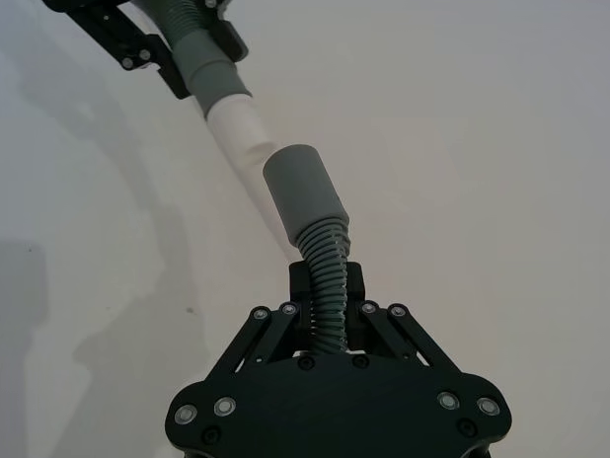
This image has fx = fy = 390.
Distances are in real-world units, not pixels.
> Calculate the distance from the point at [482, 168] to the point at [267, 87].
Looks like 25.8 cm.
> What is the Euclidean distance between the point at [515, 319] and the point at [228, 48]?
Approximately 36.4 cm.
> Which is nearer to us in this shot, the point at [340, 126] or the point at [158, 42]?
Closer: the point at [158, 42]
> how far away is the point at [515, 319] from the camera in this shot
I'd say 38.3 cm.
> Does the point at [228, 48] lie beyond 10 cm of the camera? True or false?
True.
